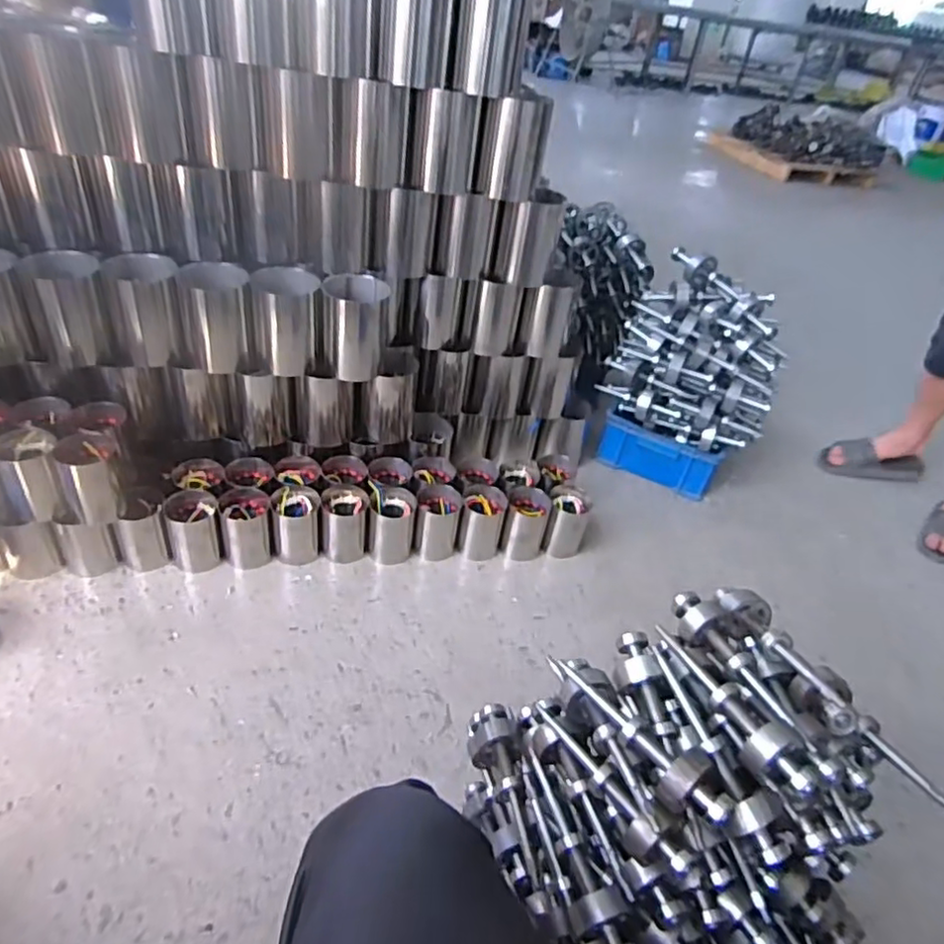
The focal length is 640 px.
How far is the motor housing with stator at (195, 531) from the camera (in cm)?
117.8
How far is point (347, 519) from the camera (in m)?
1.232
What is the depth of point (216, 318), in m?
1.119
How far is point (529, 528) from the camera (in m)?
1.297
